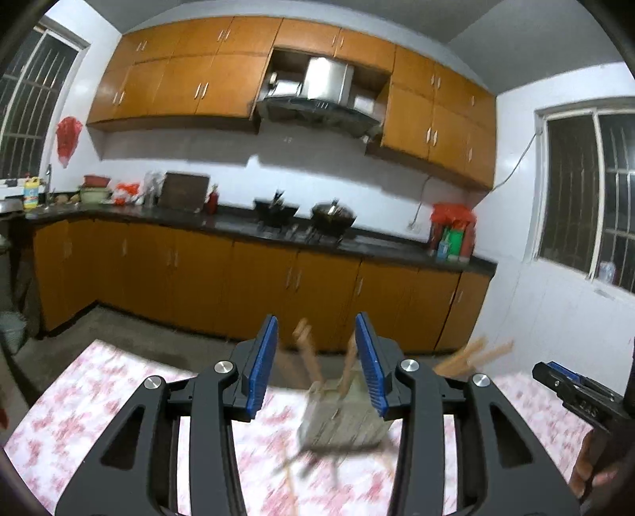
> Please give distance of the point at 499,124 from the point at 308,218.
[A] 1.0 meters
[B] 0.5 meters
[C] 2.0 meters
C
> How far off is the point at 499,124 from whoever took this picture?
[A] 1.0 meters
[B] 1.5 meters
B
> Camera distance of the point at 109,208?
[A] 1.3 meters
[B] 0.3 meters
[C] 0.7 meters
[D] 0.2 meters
A
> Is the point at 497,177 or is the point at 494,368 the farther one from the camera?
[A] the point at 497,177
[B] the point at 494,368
A
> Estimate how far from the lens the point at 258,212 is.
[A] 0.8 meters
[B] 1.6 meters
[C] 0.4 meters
B
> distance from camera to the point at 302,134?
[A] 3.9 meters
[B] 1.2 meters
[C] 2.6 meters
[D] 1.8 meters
D
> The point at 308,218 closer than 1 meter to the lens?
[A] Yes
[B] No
B
